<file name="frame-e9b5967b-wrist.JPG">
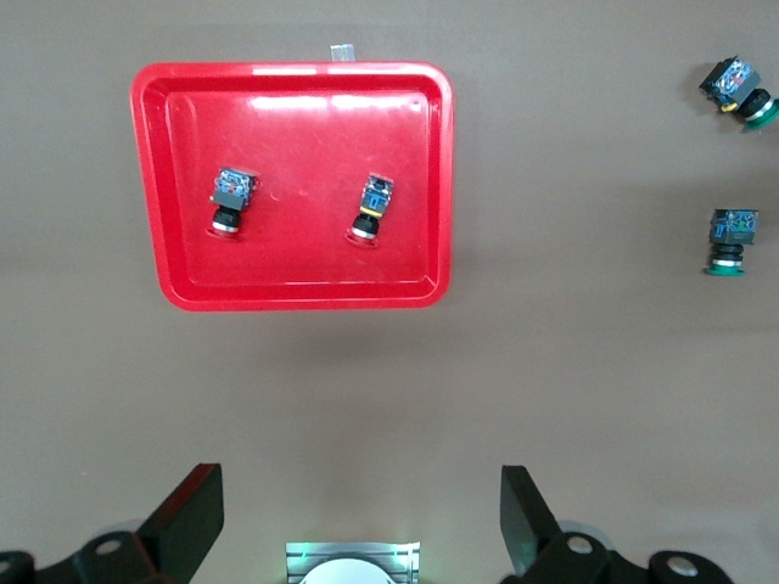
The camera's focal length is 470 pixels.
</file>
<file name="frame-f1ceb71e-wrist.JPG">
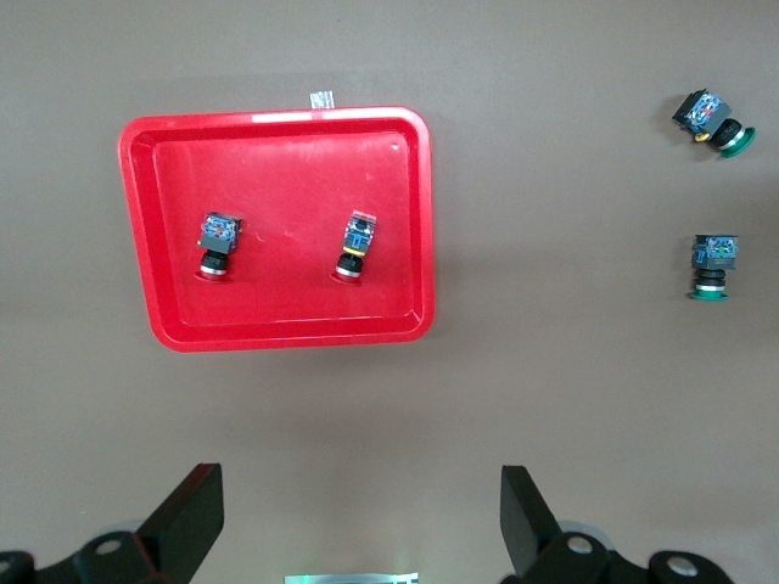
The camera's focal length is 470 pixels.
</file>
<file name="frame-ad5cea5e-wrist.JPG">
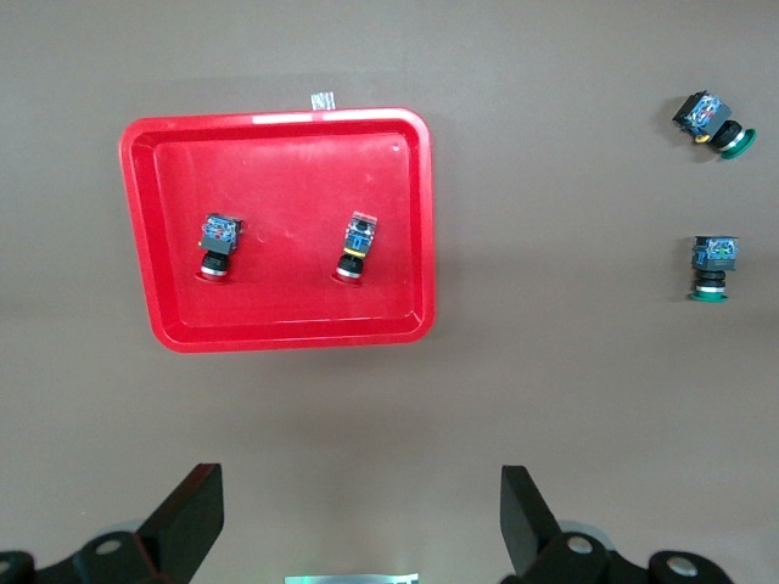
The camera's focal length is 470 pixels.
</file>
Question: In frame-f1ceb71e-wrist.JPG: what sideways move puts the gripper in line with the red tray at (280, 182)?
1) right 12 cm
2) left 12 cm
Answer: 2

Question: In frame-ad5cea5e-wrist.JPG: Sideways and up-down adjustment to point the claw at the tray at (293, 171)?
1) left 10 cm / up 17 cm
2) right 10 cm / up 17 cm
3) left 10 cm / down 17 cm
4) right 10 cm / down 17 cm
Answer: 1

